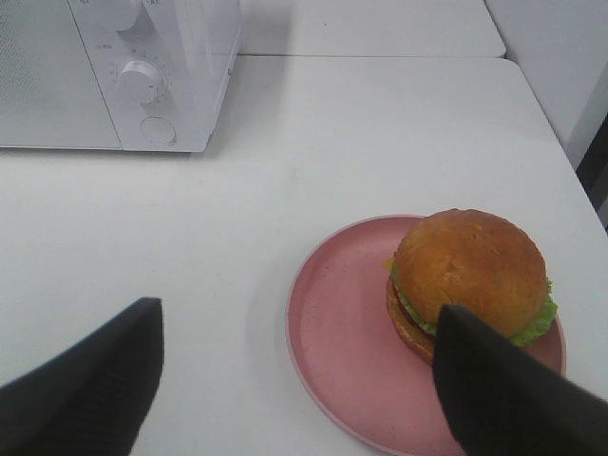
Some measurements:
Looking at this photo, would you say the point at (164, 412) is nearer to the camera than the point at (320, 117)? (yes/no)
yes
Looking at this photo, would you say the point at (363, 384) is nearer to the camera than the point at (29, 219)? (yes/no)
yes
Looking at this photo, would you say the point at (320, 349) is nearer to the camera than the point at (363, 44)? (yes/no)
yes
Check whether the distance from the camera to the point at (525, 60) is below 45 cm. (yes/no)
no
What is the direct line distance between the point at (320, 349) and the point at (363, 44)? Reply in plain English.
Straight-line distance, the point at (320, 349) to the point at (363, 44): 51.1 cm.
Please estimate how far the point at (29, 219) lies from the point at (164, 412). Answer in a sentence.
The vector from the point at (29, 219) to the point at (164, 412) has a length of 26.1 cm.
